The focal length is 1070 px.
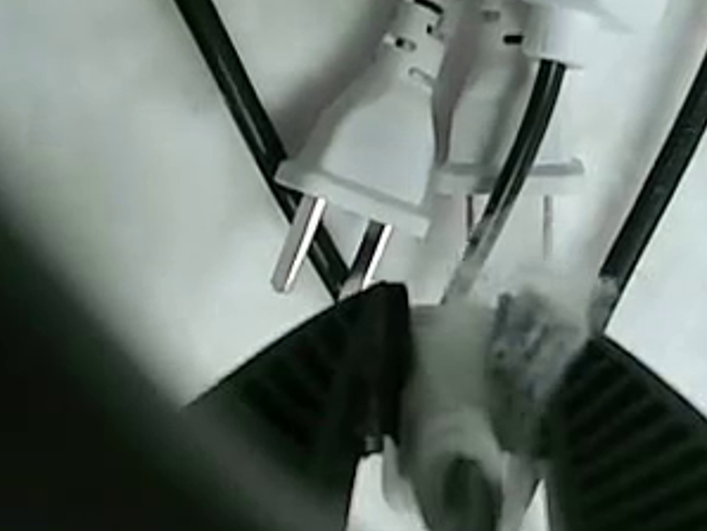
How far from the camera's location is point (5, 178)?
0.179 meters

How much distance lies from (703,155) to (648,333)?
0.108 feet

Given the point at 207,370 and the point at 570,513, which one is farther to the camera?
the point at 207,370

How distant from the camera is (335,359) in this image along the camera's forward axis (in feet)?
0.398

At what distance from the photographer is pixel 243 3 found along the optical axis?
0.564 ft

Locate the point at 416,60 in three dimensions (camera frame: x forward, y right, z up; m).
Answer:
(0.165, 0.010, 0.032)

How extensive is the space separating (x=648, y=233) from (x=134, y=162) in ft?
0.282

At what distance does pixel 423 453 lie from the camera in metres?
0.118

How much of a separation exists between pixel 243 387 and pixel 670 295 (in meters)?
0.097

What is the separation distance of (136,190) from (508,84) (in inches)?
2.48

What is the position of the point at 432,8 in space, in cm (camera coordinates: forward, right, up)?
(16.4, 1.2, 4.0)

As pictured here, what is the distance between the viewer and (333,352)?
12.2 centimetres

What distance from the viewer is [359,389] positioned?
0.119 meters

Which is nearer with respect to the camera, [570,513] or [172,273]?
[570,513]

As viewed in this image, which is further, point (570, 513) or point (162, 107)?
point (162, 107)

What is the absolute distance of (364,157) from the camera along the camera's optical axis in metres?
0.164

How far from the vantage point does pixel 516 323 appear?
0.123m

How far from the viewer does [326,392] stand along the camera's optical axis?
0.116 meters

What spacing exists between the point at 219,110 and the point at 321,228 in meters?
0.025

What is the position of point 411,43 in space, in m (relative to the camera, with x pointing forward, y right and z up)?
(0.165, 0.009, 0.034)

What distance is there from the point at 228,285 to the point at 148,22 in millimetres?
45
